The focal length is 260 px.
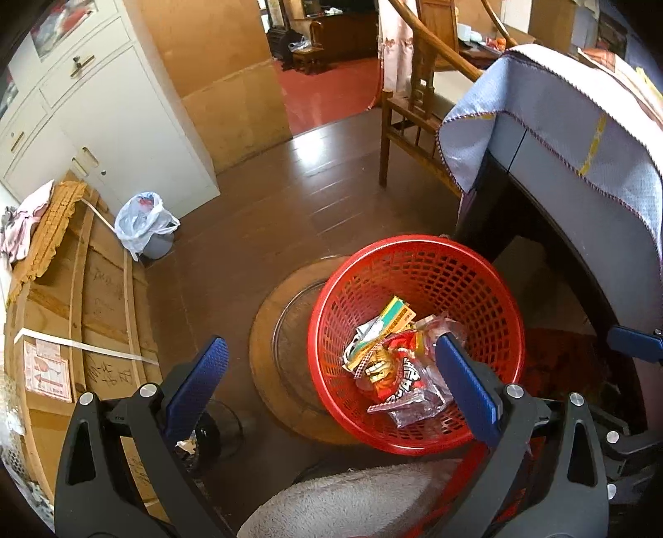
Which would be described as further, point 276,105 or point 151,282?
point 276,105

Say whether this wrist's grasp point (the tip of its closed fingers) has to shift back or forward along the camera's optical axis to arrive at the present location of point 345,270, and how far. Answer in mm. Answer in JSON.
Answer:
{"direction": "forward", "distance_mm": 110}

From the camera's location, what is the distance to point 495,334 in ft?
0.762

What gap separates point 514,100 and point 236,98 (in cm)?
137.9

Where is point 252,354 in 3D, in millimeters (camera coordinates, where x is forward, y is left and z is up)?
(393, 133, -147)

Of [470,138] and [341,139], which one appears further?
[341,139]

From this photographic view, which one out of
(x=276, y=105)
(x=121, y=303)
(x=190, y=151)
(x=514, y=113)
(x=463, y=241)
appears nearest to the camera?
(x=514, y=113)

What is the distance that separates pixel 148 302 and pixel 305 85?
229.8cm

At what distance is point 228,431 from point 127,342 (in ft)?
1.468

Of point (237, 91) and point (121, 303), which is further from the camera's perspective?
point (237, 91)

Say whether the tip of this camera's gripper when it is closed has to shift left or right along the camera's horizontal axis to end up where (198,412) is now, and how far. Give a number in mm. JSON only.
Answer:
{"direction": "left", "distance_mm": 49}

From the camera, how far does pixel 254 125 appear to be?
1259mm

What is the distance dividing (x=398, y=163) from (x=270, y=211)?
62.9 cm

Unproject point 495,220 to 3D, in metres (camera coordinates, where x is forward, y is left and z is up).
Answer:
(0.261, -0.197, 0.055)

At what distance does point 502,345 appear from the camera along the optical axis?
0.214m

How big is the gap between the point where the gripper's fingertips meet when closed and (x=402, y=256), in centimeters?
16.4

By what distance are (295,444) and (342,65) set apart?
329.3 centimetres

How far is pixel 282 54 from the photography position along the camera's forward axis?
7.950ft

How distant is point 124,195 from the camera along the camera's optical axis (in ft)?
2.637

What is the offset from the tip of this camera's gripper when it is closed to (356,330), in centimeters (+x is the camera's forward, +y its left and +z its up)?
(22.5, -3.3, -5.7)

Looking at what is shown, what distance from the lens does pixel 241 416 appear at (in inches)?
26.61

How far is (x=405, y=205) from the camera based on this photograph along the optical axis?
0.993 m

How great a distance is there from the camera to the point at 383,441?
17.0cm

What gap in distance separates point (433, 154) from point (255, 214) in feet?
2.450

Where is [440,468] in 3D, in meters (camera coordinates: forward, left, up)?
(0.182, -0.110, -0.207)

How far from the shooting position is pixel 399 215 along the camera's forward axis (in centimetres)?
97.0

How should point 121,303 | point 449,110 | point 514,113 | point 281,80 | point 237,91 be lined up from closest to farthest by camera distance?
point 514,113 → point 449,110 → point 121,303 → point 237,91 → point 281,80
